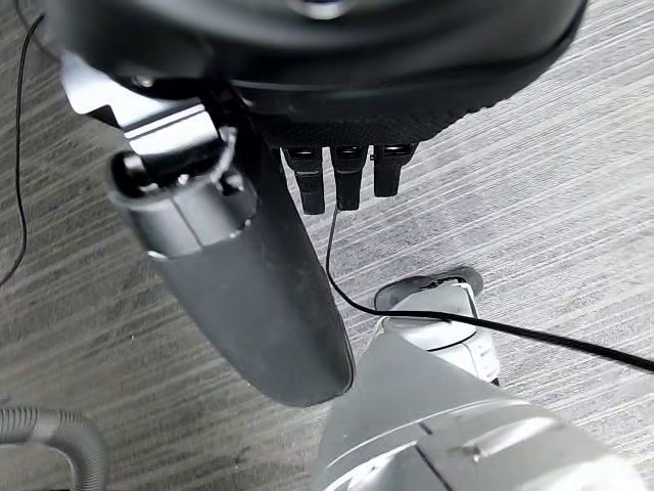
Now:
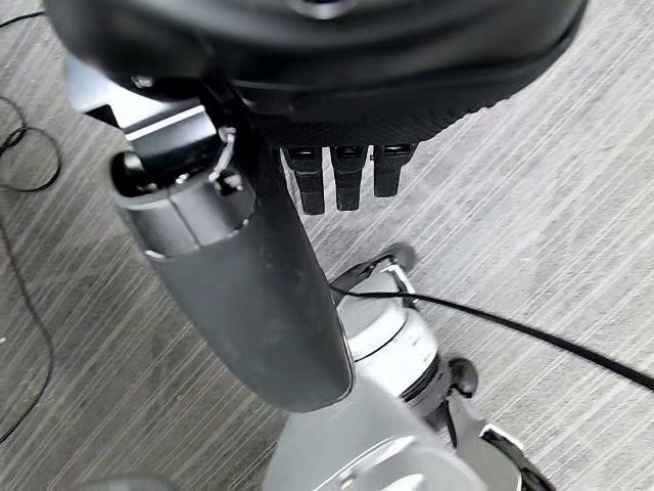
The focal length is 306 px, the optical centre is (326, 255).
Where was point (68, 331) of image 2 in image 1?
[46, 226]
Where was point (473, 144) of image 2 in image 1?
[521, 225]
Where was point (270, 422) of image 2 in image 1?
[212, 399]
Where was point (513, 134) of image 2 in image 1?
[562, 232]
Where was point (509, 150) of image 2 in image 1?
[551, 246]
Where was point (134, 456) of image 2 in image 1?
[64, 374]
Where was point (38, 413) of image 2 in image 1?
out of view
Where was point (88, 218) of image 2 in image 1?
hidden
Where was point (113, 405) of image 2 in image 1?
[63, 317]
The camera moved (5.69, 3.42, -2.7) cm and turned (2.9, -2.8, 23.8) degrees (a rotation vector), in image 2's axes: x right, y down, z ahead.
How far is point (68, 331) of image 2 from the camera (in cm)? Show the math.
Same point in image 1: (46, 226)
Lens distortion: small
Corrected for the turn = (46, 226) rotated by (-2.9, 2.8, -23.8) degrees = (85, 350)
Parallax in y = 350 - 331 = 19 px
Pixels from centre = 350 - 255 = 95 px
Depth = (focal length * move down - pixels from centre * move ahead) / parallax = (306 * 3.42 - 95 * (-2.7)) / 19 = (1046.52 - (-256.5)) / 19 = 1303.02 / 19 = 68.6 cm
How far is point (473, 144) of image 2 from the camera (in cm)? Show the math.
Same point in image 1: (521, 225)
Lens distortion: small
Corrected for the turn = (521, 225) rotated by (-2.9, 2.8, -23.8) degrees = (514, 159)
Parallax in x = 514 - 473 = 41 px
Pixels from centre = 514 - 326 = 188 px
Depth = (focal length * move right - pixels from centre * move ahead) / parallax = (306 * 5.69 - 188 * (-2.7)) / 41 = (1741.14 - (-507.6)) / 41 = 2248.74 / 41 = 54.8 cm
